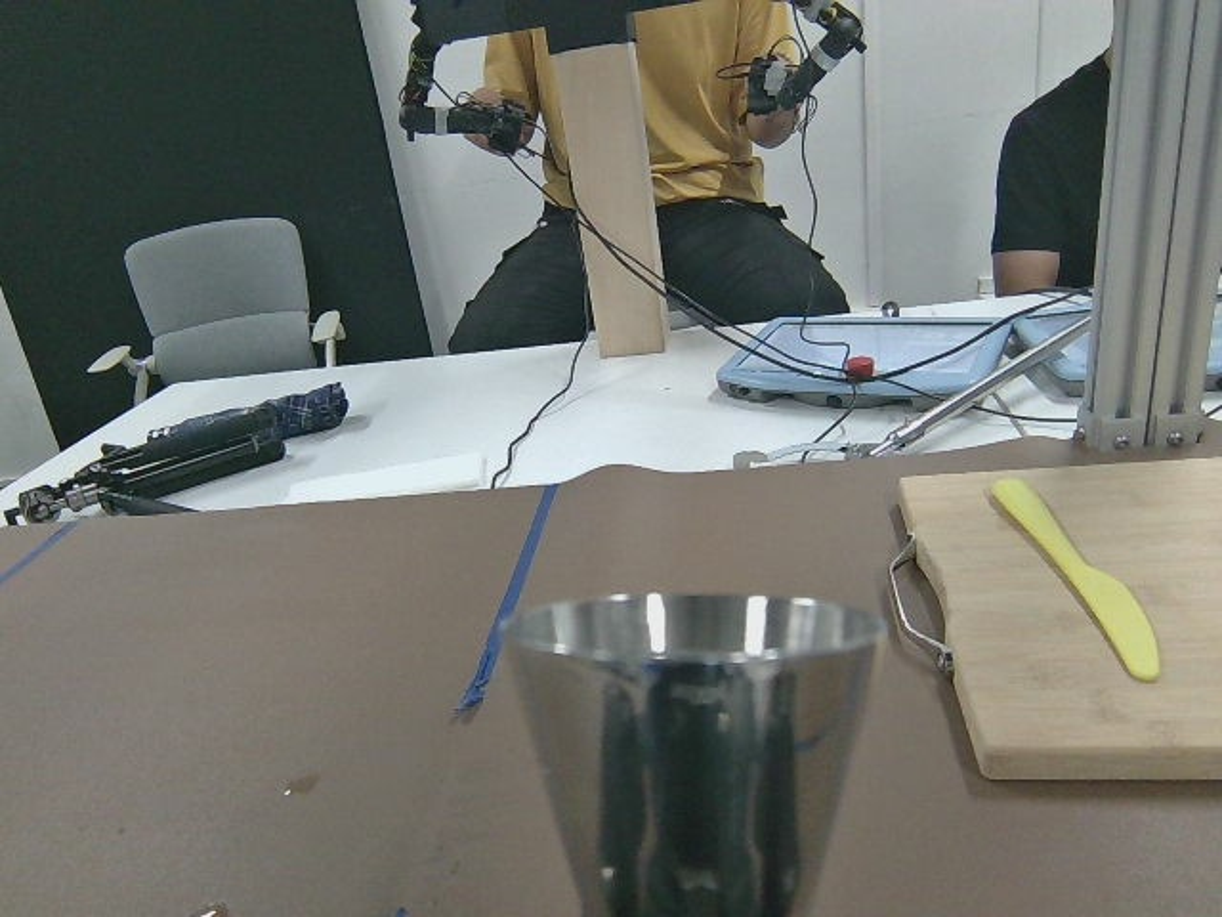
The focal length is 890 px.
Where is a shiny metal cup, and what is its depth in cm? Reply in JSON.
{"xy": [749, 755], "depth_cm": 19.9}
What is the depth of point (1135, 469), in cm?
52.4
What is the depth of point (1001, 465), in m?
0.573
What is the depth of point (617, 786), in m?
0.202
